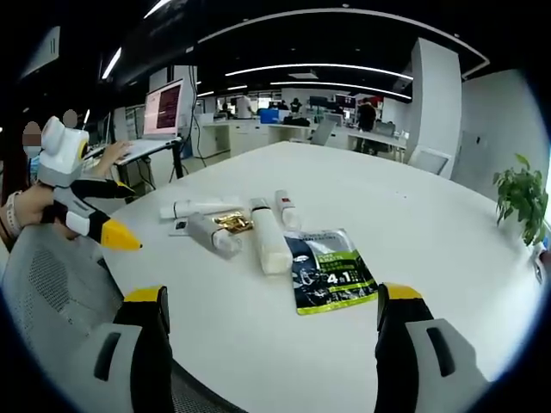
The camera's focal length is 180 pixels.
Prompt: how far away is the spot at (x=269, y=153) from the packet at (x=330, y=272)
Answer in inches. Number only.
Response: 28.8

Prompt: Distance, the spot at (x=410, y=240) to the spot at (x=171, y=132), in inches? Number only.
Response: 31.5

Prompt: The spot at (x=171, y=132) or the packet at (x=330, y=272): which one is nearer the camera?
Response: packet at (x=330, y=272)

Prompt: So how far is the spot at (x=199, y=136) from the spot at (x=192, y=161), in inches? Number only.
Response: 20.8

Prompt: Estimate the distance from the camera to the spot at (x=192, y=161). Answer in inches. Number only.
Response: 132.6

